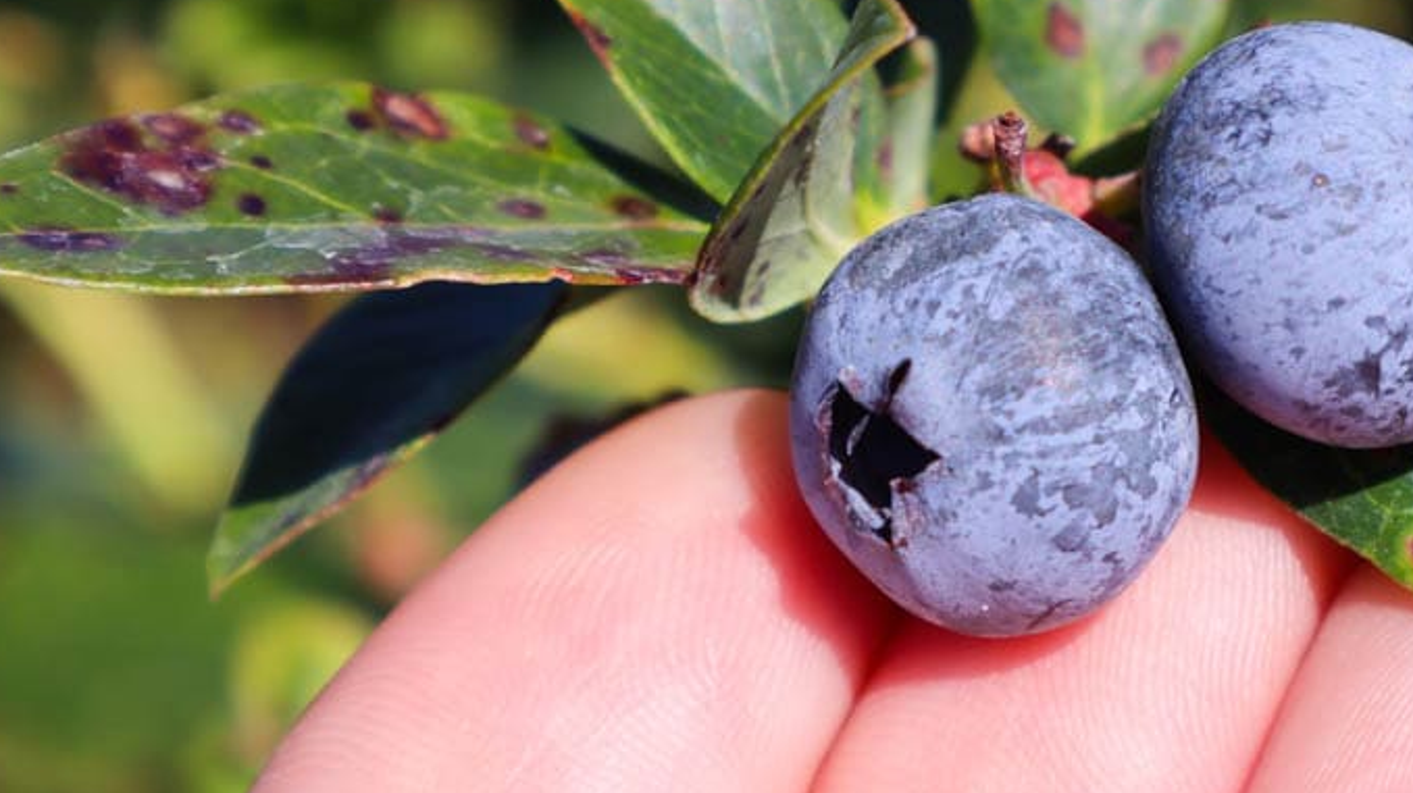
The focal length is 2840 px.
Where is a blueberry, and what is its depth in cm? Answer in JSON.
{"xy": [991, 417], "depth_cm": 10.7}
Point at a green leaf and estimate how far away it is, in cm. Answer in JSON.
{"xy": [306, 202], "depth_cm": 10.7}
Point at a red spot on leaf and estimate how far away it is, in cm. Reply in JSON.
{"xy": [140, 167], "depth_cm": 10.6}
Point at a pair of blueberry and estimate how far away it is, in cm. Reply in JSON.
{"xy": [1083, 369], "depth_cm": 10.7}
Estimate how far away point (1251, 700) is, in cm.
13.1
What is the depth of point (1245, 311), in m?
0.108
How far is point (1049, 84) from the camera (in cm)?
12.2
